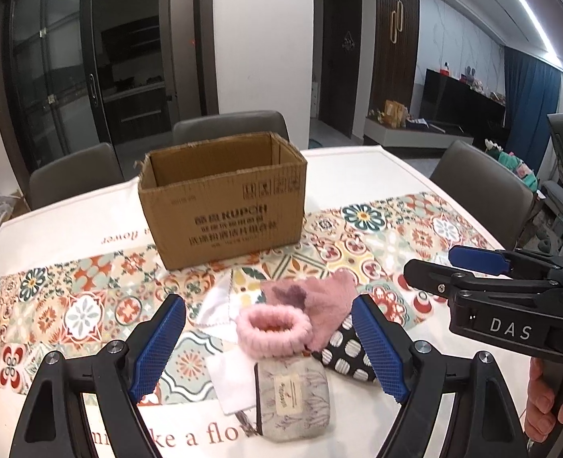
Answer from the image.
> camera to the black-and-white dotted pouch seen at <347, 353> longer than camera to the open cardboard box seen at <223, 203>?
No.
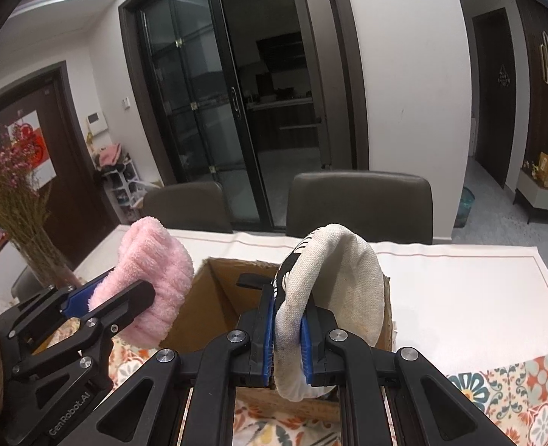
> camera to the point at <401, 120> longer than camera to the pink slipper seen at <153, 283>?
Yes.
